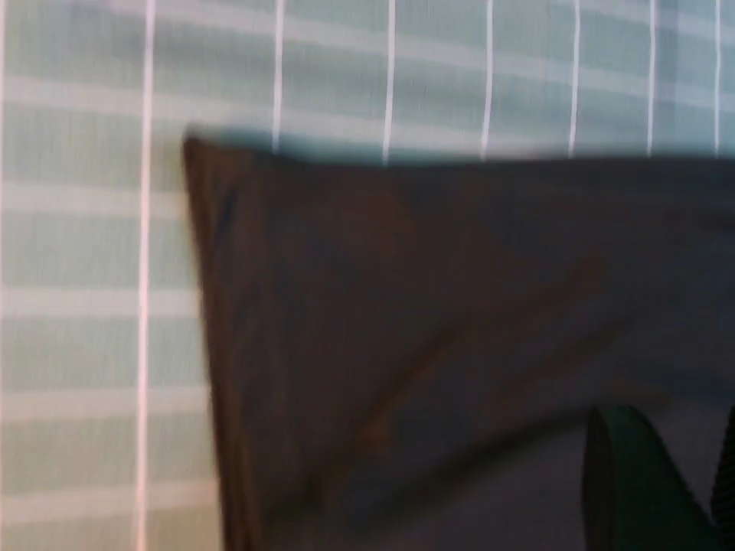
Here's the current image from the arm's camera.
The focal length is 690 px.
Report the depth difference of the spot at column 452, row 246 with respect to the spot at column 132, row 86. Use inches.
1.7

What is the depth value of the spot at column 396, row 189, in inches?
11.5

Tell me the distance from the camera to the spot at column 303, row 347. Use inches.
11.1

What's the range from the camera to the spot at column 403, row 438, in inches?
11.8

I'd like the distance from the camera to the spot at column 341, row 322. Use inches.
11.3

Please tell me the depth of the spot at column 380, row 118 as seen from the camera. Use inches.
11.5

